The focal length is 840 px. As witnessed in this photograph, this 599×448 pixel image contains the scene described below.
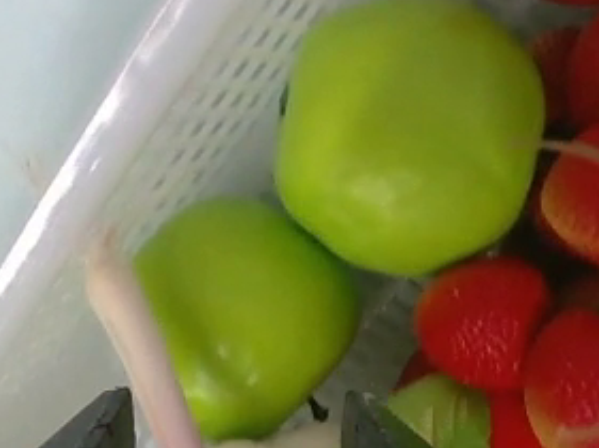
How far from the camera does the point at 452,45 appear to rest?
220mm

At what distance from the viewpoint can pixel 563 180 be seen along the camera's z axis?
0.676 feet

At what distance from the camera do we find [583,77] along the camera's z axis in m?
0.22

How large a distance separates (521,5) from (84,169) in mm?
138

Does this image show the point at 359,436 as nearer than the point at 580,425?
Yes

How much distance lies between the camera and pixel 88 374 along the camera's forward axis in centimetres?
30.3

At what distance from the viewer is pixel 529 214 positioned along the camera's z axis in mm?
237

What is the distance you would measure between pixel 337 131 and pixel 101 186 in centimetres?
6.3

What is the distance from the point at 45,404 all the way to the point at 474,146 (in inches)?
6.79

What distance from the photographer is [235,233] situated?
9.92 inches

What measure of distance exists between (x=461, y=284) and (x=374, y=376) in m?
0.06

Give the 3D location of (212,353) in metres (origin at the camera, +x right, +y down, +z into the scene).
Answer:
(-0.025, 0.037, 0.236)

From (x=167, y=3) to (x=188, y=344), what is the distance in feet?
0.31

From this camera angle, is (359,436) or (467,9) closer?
(359,436)

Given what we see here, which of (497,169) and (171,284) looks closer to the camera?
(497,169)

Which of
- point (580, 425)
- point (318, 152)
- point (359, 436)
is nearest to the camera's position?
point (359, 436)

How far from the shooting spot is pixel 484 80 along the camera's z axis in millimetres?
218

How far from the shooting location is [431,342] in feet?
0.77

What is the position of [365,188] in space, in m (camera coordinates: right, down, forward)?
(0.017, -0.009, 0.223)

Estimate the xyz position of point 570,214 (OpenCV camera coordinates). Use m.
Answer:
(0.064, -0.002, 0.204)

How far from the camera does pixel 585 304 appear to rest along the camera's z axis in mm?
214

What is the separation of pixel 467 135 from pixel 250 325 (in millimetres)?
80

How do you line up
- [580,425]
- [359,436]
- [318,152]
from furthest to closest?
[318,152]
[580,425]
[359,436]
